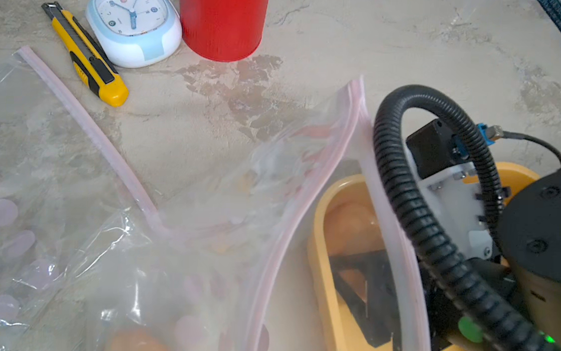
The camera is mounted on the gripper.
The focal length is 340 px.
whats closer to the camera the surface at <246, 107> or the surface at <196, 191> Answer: The surface at <196, 191> is closer to the camera.
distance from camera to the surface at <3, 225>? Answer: I'd estimate 28.2 centimetres.
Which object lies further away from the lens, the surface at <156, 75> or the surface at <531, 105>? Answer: The surface at <531, 105>, by depth.
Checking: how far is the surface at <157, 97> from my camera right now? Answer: Roughly 38.5 centimetres.
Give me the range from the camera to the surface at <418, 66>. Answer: Somewhere near 50.6 centimetres.
